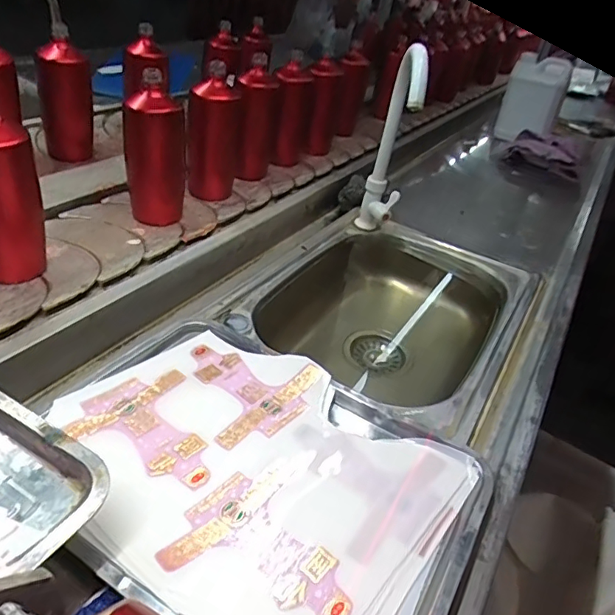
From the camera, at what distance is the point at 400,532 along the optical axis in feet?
1.45

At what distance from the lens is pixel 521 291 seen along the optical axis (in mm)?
838

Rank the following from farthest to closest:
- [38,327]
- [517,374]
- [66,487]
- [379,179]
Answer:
[379,179]
[517,374]
[38,327]
[66,487]

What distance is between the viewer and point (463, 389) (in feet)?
2.02

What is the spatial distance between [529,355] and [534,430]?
156mm

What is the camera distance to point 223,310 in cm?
68.3

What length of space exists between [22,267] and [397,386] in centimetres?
51.9

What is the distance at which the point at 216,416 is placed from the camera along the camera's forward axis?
52.2 centimetres

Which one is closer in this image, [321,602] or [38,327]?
[321,602]

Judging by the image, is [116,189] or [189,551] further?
[116,189]

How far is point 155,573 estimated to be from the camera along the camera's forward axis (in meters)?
0.38

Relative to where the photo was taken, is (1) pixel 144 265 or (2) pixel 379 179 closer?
(1) pixel 144 265

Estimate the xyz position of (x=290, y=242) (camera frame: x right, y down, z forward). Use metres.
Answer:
(-0.031, -0.116, 0.944)

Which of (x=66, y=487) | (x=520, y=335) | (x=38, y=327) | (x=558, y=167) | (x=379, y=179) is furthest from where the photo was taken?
(x=558, y=167)

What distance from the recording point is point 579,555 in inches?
39.70

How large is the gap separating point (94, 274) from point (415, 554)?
488 millimetres

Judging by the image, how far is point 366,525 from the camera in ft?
1.46

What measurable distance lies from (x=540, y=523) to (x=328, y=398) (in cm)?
75.3

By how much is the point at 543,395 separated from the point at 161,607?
46.7 centimetres

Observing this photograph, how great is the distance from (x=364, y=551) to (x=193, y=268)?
0.45m

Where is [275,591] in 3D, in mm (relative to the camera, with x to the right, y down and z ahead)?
(-24, 209, 387)

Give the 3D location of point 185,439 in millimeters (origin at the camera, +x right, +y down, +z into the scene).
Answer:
(-114, 123, 490)

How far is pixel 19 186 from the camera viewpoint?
1.902ft
